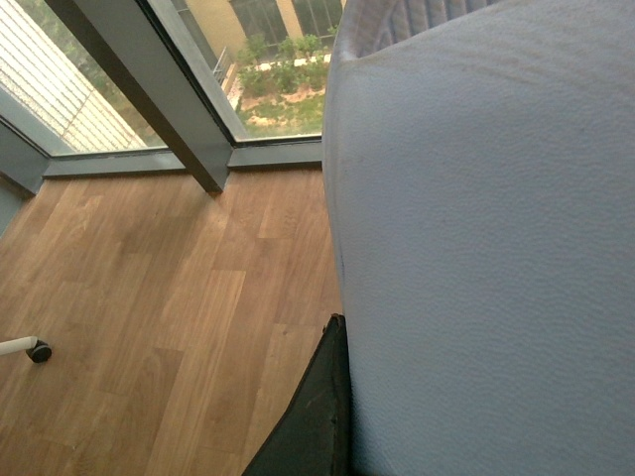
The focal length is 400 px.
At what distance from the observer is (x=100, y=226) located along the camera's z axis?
1265 mm

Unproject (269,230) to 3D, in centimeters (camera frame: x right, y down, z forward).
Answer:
(-12.6, -3.2, 105.1)

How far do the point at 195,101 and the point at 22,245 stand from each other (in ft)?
2.75

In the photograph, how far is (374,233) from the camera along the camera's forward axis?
0.245 feet

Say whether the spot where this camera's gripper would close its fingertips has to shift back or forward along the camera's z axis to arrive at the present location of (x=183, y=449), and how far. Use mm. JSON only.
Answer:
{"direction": "forward", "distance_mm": 712}

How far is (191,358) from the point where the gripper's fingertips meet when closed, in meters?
0.90

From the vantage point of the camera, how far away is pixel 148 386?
91.5 cm

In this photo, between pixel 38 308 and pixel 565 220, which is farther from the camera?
pixel 38 308

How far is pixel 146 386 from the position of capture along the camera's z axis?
36.09 inches

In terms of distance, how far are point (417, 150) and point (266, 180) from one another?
1.11 meters

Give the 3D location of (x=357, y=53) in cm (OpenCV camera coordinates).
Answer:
(0.9, -4.1, 8.6)

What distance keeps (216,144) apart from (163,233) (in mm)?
308

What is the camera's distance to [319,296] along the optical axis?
90.2 cm

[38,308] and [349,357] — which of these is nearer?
[349,357]

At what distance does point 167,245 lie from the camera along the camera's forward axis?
44.69 inches

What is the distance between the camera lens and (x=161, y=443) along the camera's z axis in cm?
83.5

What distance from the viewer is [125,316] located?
3.423 ft

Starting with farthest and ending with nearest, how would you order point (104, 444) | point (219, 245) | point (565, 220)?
point (219, 245) > point (104, 444) > point (565, 220)

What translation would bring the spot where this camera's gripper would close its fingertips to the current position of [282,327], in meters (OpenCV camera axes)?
(-0.087, 0.169, 0.787)

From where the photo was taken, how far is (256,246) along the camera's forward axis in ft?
3.40

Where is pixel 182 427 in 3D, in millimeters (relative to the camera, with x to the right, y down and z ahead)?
(-288, 395, 839)

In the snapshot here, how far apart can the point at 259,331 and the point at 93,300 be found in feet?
1.76

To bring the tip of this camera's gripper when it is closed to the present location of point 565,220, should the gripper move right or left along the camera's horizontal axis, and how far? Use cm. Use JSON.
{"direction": "right", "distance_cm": 3.3}

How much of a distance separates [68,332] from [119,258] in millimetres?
239

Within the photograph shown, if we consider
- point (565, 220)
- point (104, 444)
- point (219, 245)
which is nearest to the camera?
point (565, 220)

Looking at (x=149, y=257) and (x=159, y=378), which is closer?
(x=159, y=378)

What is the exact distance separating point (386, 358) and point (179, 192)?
125.8 cm
